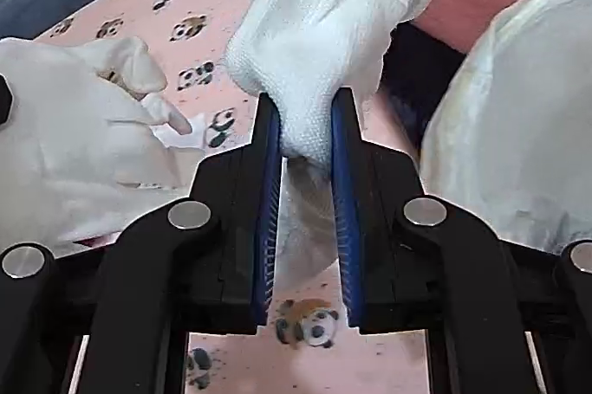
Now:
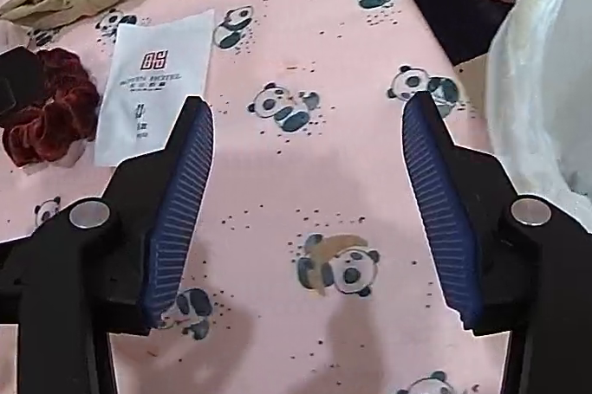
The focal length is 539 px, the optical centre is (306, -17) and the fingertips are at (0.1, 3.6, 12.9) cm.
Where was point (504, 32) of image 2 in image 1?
[438, 117]
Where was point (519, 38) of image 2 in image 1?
[450, 121]
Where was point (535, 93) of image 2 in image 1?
[465, 167]
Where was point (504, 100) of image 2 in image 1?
[434, 177]
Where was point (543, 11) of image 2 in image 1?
[473, 92]
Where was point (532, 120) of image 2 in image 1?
[461, 189]
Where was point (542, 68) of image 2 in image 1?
[475, 143]
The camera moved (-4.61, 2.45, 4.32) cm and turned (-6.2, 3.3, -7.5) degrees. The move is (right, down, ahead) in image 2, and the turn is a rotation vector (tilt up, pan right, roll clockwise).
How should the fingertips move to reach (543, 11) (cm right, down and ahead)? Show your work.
Match in image 1: (473, 92)
Lens distortion: too large to triangulate
Depth by eye ≈ 23.7 cm
Right of the camera ≈ 11.2 cm
Down from the camera ≈ 1.3 cm
Offset = (right, down, depth) - fingertips = (11.2, 1.3, 23.7) - (0.1, 3.6, 12.9) = (11.1, -2.3, 10.8) cm
If I closed now, would that point be between the fingertips? no
